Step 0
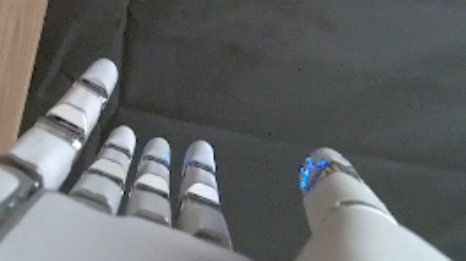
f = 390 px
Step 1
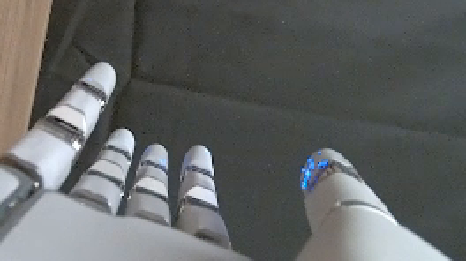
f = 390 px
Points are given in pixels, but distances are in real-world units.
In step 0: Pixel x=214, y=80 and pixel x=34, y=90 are 9 in apart.
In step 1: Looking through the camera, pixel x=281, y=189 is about 22 in away.
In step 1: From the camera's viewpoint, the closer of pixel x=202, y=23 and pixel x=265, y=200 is pixel x=202, y=23.
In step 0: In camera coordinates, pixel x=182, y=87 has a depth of 19 in.
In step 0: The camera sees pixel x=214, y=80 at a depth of 19 in.
